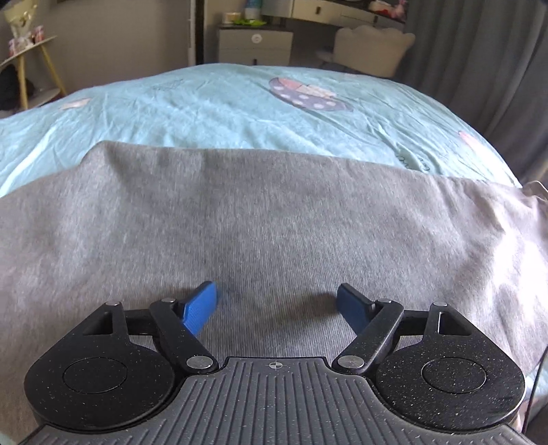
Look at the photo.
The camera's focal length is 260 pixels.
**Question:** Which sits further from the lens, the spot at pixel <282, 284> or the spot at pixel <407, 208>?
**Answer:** spot at pixel <407, 208>

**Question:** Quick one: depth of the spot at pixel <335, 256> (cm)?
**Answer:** 18.1

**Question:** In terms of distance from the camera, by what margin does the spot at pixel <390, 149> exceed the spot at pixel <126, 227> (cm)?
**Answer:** 14.0

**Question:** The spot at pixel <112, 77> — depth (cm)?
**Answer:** 131.3

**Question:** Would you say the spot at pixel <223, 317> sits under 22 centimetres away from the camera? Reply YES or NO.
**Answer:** YES

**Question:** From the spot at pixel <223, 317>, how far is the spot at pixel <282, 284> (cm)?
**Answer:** 4.4

